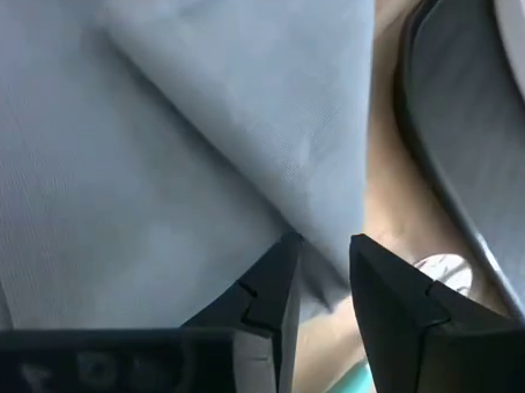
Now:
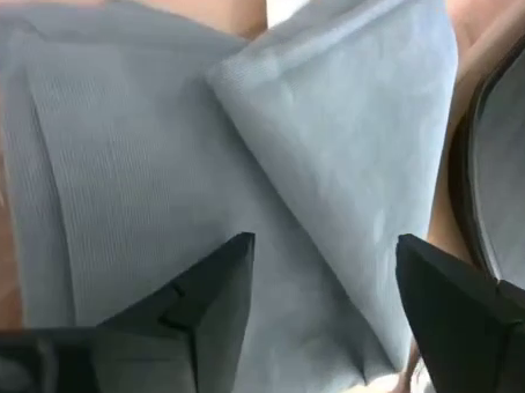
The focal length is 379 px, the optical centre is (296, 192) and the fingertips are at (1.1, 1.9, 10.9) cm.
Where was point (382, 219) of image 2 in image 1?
[307, 143]
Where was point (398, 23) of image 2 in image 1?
out of view
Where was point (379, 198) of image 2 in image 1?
[302, 125]
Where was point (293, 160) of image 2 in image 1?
[202, 95]
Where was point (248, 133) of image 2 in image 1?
[154, 74]
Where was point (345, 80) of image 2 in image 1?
[248, 13]
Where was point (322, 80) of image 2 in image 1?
[223, 16]
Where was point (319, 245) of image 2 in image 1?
[252, 180]
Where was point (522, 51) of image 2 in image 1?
out of view
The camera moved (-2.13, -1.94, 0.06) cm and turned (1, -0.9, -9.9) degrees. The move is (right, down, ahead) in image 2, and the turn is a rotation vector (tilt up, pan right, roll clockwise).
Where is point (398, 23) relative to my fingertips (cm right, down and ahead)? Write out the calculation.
Match in image 1: out of view, so can't triangulate
Depth by eye ≈ 14.8 cm
Right of the camera = (x − centre x) × depth / focal length = (398 − 296) × 14.8 / 379 = 4.0 cm
Down from the camera = (y − centre y) × depth / focal length = (23 − 192) × 14.8 / 379 = -6.6 cm
From the fingertips = (right, down, depth) − fingertips = (4.0, -6.6, 14.8) − (1.1, 1.9, 10.9) = (2.9, -8.5, 3.9) cm
Between the fingers? no
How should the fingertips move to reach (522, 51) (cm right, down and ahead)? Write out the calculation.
Match in image 1: out of view, so can't triangulate
Depth by eye ≈ 23.5 cm
Right of the camera ≈ 14.2 cm
Down from the camera ≈ -8.8 cm
From the fingertips = (right, down, depth) − fingertips = (14.2, -8.8, 23.5) − (1.1, 1.9, 10.9) = (13.1, -10.7, 12.6) cm
Between the fingers? no
